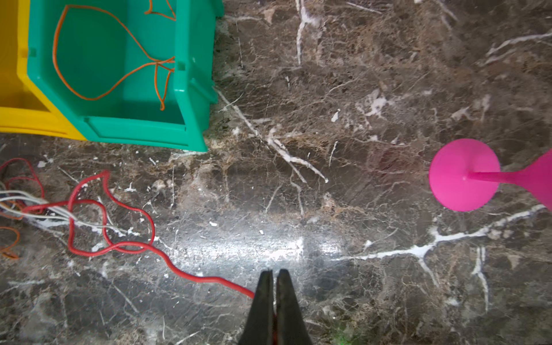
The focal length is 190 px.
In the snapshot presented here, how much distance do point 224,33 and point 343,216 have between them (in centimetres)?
23.6

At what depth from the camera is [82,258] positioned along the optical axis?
235 millimetres

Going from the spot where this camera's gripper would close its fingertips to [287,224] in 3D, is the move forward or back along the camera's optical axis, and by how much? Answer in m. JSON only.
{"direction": "forward", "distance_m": 0.129}

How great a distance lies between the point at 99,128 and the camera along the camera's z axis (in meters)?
0.184

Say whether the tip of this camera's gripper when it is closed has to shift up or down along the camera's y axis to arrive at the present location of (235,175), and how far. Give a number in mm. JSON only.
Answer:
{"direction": "up", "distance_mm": 46}

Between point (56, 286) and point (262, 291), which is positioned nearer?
point (262, 291)

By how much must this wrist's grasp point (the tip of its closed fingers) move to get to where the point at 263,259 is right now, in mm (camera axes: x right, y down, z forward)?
(-14, 46, 132)

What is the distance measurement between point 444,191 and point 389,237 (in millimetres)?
77

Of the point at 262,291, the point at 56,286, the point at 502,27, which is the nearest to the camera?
the point at 262,291

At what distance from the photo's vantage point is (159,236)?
0.230 metres

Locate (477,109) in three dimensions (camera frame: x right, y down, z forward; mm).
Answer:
(222, -64, 211)

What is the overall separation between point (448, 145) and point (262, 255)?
0.238m

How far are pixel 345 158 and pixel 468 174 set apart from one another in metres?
0.135

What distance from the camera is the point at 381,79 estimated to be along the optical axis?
0.213 m

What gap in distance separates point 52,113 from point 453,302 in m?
0.455

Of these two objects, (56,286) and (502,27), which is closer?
(502,27)

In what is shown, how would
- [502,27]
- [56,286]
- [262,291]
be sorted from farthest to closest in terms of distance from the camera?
[56,286]
[502,27]
[262,291]

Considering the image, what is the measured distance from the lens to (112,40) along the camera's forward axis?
20.1 cm

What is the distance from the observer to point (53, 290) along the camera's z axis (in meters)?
0.238

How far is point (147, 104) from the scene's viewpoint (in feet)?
0.720

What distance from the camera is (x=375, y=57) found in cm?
21.3

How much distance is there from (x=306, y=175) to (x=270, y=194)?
0.150 feet

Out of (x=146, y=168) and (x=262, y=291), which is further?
(x=146, y=168)

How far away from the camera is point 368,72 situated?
214 millimetres

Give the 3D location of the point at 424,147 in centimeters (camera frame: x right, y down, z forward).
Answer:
(16.6, -2.4, 21.5)

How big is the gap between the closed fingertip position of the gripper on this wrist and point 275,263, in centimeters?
14.1

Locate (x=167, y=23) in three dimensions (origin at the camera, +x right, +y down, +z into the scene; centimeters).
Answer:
(-12.0, -15.4, 21.5)
